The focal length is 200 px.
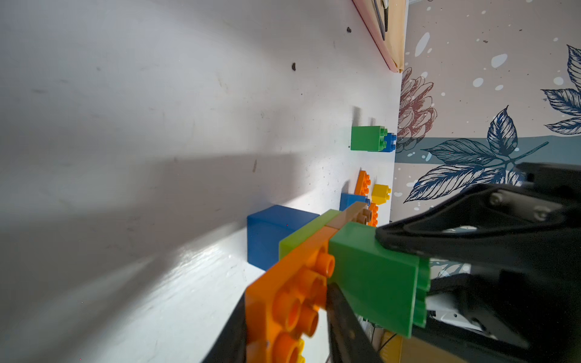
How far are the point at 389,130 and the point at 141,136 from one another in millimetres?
582

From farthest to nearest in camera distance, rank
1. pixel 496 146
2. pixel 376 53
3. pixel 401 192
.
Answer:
pixel 401 192 > pixel 496 146 > pixel 376 53

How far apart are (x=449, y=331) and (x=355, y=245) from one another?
80 millimetres

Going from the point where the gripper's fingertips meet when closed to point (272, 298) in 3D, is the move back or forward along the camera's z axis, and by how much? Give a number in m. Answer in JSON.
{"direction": "back", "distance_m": 0.030}

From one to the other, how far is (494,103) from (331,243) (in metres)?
0.790

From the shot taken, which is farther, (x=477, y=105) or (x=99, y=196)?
(x=477, y=105)

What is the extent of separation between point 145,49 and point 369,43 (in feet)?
1.115

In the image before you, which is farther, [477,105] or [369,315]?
[477,105]

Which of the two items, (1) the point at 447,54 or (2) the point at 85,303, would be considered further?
(1) the point at 447,54

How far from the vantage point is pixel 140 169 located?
0.264 feet

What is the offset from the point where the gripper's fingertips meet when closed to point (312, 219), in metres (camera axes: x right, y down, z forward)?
(0.015, -0.024, 0.041)

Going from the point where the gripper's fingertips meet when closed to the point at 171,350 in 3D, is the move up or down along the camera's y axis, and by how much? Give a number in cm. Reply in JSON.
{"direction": "down", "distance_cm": 2.9}

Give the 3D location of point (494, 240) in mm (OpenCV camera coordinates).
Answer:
(94, 27, 94)

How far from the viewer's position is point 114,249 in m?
0.077

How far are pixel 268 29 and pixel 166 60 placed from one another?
0.075 metres

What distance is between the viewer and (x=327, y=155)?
22.8cm

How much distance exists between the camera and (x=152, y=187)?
85 mm

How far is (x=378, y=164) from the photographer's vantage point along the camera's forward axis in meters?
0.471

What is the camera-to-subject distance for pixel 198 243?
10.6 centimetres

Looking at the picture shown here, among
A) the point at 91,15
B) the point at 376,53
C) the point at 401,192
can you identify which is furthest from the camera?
the point at 401,192

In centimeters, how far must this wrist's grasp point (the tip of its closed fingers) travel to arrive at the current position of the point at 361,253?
3.8

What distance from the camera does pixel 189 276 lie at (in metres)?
0.104

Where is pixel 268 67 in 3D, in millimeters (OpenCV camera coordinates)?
(-14, -68, 134)

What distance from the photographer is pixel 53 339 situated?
2.62 inches

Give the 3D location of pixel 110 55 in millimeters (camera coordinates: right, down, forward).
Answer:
(-61, -39, 69)

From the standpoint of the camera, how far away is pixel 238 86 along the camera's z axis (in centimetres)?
11.6

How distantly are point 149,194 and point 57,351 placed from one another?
0.054 m
